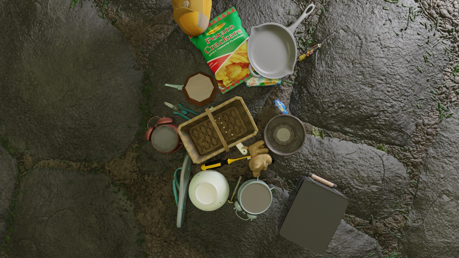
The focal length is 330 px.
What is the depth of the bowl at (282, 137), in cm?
117.0
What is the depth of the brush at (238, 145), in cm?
121.9
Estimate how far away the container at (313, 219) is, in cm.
113.1
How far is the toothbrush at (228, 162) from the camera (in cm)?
121.2
